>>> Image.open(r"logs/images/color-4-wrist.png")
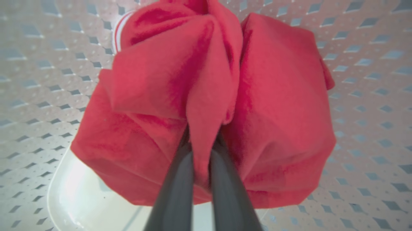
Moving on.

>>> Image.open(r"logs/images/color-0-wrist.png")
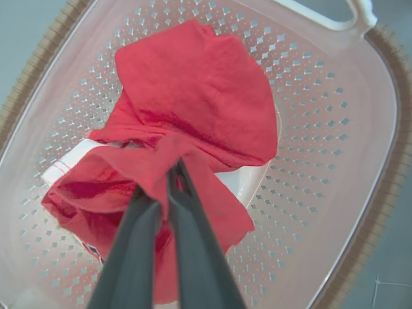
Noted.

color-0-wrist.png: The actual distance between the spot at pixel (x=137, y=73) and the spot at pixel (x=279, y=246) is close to 18.5 centimetres.
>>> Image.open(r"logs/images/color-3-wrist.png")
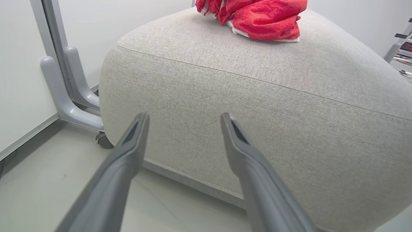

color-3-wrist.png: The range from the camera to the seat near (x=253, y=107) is 25.8 centimetres.
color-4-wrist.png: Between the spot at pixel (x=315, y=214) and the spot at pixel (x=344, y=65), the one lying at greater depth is the spot at pixel (x=315, y=214).
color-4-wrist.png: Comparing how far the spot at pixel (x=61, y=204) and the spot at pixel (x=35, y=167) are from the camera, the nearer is the spot at pixel (x=35, y=167).
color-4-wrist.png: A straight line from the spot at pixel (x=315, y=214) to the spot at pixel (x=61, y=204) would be 22.2 centimetres long.
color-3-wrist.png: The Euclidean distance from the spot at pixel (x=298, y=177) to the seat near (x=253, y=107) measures 12.2 centimetres.
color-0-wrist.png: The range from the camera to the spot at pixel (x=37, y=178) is 18.3 centimetres.
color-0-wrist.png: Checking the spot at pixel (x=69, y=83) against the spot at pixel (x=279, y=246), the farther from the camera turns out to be the spot at pixel (x=279, y=246).
